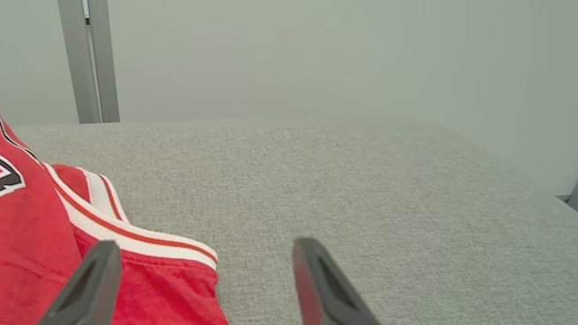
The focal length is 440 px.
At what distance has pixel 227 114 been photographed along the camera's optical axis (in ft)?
2.493

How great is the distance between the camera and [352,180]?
1.236ft

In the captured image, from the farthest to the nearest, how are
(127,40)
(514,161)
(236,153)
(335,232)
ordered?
(514,161) → (127,40) → (236,153) → (335,232)

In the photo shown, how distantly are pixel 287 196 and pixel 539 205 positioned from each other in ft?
0.664

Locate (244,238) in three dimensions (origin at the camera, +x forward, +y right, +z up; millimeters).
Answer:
(283, -29, -50)

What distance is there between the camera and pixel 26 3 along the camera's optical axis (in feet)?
1.921

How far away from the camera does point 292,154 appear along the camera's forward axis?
402 mm

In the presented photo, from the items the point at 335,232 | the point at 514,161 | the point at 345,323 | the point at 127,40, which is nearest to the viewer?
the point at 345,323

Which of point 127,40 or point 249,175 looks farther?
point 127,40

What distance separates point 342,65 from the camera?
0.779 m

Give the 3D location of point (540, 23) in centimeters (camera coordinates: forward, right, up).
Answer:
(84.9, 40.9, 22.7)

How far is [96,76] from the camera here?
2.178 ft

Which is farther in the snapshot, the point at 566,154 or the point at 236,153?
the point at 566,154

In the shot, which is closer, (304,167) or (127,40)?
(304,167)

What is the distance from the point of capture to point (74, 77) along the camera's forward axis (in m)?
0.648

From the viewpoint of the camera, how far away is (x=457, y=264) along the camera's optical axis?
297 mm

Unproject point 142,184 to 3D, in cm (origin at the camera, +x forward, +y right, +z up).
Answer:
(32.1, -11.2, -1.6)

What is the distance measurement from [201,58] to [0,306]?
0.594 m

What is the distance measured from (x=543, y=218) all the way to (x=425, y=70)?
499 mm

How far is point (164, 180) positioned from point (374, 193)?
0.165 meters

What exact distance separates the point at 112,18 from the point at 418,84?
52.7 cm

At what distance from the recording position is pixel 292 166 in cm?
38.2

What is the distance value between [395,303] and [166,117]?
570 mm
